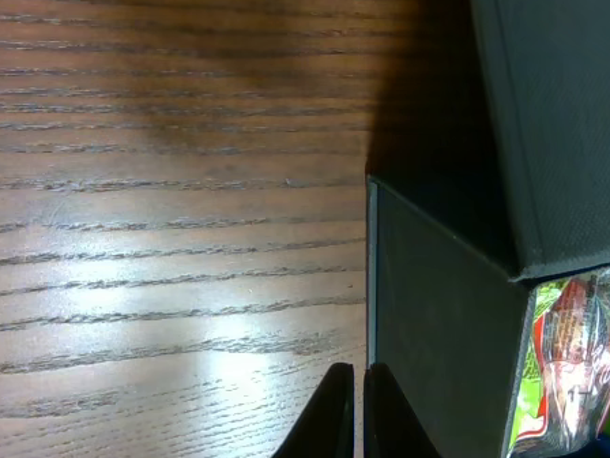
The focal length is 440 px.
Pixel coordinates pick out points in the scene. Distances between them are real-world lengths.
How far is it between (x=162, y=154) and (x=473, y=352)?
0.338ft

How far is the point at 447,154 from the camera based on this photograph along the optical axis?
0.521 ft

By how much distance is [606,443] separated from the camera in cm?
22.1

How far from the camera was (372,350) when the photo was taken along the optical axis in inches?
7.21

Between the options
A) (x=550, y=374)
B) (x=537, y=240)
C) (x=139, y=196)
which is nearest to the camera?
(x=537, y=240)

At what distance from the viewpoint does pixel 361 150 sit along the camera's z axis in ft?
0.492

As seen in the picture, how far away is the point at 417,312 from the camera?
5.29 inches

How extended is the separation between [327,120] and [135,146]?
0.058 meters

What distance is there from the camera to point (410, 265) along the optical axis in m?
0.134

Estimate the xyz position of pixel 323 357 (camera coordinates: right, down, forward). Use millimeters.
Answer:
(8, 53, 181)

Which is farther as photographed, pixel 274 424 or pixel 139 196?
pixel 274 424

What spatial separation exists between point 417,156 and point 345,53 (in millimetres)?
44

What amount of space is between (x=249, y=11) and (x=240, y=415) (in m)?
0.147

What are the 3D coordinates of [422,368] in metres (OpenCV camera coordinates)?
(0.038, 0.045, 0.138)

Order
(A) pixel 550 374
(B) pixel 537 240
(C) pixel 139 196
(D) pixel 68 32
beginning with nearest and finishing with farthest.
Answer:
(B) pixel 537 240 → (D) pixel 68 32 → (C) pixel 139 196 → (A) pixel 550 374

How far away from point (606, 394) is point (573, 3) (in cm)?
20.0

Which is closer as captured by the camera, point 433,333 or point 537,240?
point 537,240

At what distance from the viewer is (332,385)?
80mm

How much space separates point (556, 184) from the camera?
0.260 feet

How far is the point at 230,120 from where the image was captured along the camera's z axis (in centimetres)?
13.6

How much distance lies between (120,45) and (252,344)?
4.22 inches

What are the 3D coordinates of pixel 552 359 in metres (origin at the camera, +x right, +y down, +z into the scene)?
(0.106, 0.056, 0.179)

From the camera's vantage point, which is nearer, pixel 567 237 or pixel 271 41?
pixel 567 237
